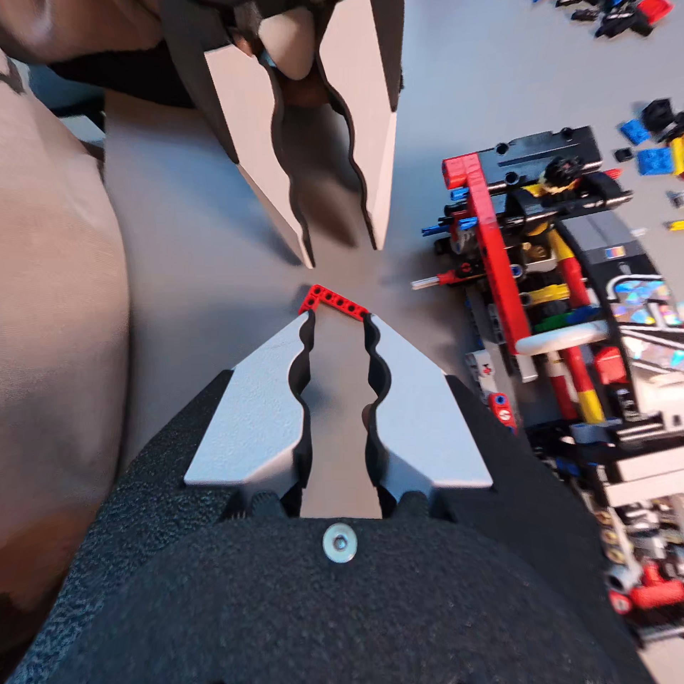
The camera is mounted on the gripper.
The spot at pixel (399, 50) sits 4.8 inches from the camera.
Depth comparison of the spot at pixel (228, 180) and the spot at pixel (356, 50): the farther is the spot at pixel (228, 180).
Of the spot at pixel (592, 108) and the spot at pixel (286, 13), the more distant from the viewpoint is the spot at pixel (592, 108).
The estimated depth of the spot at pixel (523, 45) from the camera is 8.0 inches.
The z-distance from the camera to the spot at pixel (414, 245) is 7.4 inches.
